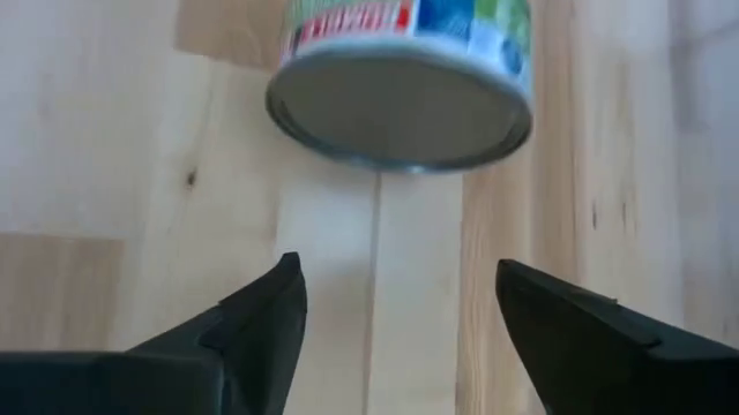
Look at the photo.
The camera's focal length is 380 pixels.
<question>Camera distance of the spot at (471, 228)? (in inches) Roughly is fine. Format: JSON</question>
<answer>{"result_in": 7}</answer>
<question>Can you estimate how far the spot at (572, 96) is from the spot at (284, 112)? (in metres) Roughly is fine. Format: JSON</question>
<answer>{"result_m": 0.18}</answer>
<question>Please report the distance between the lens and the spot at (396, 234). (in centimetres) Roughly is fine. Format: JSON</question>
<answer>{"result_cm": 17}</answer>
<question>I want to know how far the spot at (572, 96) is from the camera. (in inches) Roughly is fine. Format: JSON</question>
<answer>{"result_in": 9}</answer>
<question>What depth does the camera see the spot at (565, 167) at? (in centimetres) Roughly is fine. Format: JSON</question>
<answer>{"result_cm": 21}</answer>
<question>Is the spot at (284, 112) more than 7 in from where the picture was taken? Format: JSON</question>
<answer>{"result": false}</answer>
